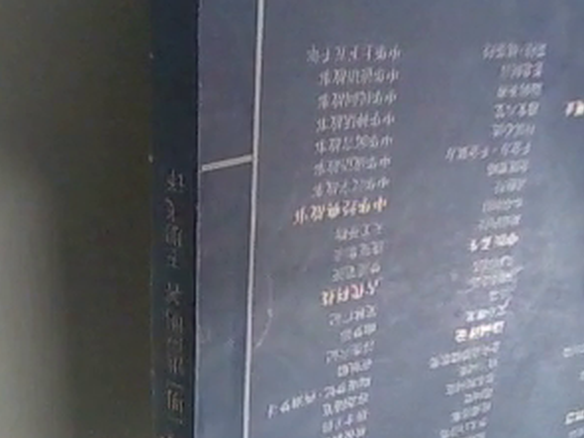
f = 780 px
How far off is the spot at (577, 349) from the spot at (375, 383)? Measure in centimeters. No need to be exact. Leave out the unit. 5
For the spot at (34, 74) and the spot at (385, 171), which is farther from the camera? spot at (34, 74)
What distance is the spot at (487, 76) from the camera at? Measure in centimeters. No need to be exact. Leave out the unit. 12
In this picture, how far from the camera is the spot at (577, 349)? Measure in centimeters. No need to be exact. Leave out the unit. 15
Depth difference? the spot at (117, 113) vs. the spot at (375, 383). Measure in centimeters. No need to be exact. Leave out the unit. 5
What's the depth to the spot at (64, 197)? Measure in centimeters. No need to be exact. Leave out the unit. 17
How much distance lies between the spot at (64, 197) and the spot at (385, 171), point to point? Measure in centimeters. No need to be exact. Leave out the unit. 9
